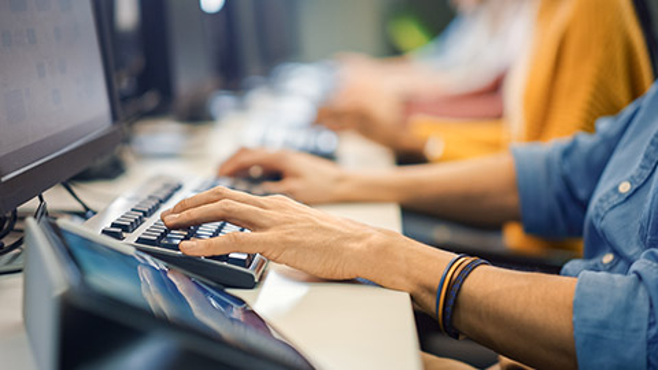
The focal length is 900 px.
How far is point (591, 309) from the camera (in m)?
0.827
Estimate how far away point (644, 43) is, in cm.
128.0
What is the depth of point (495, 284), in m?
0.857
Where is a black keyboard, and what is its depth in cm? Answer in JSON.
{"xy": [166, 241], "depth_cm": 85.6}
